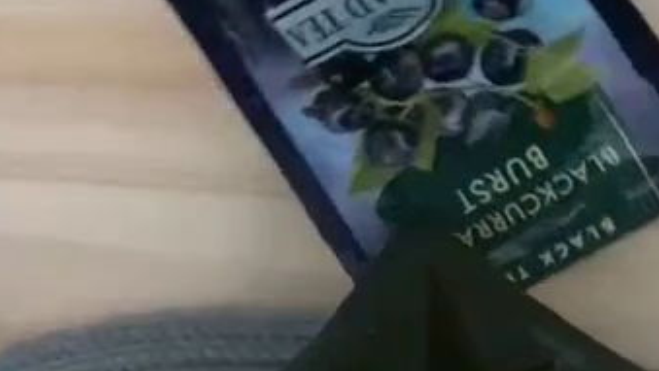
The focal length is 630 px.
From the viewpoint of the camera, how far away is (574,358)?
6.3cm

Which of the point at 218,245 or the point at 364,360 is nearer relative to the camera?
the point at 364,360

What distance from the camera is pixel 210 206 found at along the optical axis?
0.395ft

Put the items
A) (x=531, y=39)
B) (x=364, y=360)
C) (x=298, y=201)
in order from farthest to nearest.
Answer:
(x=298, y=201) → (x=531, y=39) → (x=364, y=360)

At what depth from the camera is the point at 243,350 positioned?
119 millimetres

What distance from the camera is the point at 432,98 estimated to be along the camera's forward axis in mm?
99

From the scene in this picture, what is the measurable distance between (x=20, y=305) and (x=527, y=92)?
0.109 meters

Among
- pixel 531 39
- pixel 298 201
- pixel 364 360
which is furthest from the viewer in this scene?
pixel 298 201

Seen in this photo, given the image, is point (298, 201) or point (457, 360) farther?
point (298, 201)

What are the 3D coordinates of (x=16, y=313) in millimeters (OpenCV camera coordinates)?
(-64, 26, 135)

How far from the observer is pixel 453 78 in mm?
98

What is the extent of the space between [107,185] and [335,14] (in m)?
0.058

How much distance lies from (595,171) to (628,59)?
1.8 centimetres

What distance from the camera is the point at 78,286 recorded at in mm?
130

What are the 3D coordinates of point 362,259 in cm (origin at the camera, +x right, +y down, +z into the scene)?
(0.6, 1.2, 10.7)

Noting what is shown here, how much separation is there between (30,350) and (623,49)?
12.5 centimetres

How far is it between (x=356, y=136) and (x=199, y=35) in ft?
0.105

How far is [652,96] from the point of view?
0.093 meters

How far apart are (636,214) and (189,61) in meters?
0.082

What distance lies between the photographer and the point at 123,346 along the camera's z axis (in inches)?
4.98

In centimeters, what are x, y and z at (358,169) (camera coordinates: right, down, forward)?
(0.5, -0.3, 10.4)

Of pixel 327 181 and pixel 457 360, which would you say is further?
pixel 327 181

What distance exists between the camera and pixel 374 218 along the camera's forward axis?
0.344 feet
